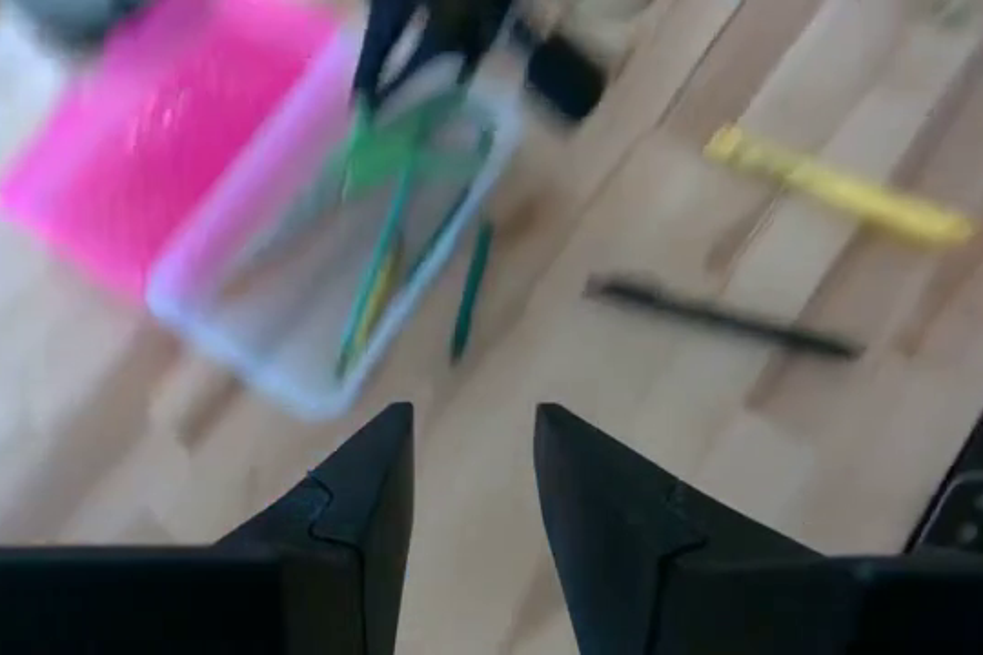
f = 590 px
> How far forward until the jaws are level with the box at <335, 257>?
25.3 centimetres.
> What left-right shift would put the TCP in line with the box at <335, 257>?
Left by 6.7 centimetres.
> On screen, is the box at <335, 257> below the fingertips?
No.
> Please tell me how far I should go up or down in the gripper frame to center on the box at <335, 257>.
Down by 2.3 centimetres.
